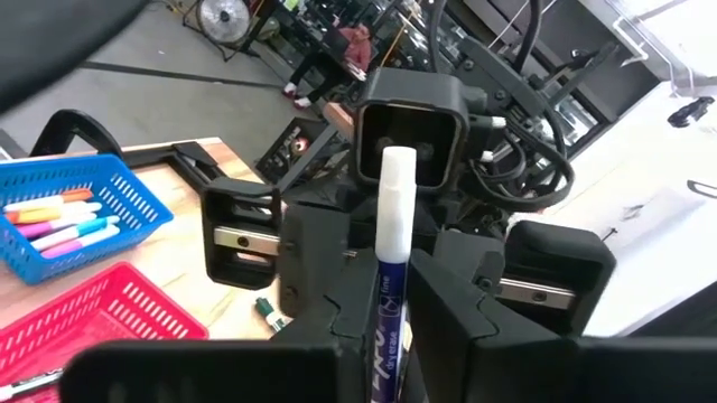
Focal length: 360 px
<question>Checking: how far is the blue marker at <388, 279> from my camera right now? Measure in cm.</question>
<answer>Roughly 9.6 cm.</answer>
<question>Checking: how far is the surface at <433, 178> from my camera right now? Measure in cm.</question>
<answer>Roughly 17.4 cm.</answer>
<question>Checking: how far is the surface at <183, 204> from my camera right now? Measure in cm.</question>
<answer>Roughly 55.3 cm.</answer>
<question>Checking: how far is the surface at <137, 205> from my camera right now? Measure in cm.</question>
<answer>Roughly 44.2 cm.</answer>
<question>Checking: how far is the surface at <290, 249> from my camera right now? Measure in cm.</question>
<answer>Roughly 15.9 cm.</answer>
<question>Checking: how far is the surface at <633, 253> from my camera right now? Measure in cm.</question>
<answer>Roughly 339.3 cm.</answer>
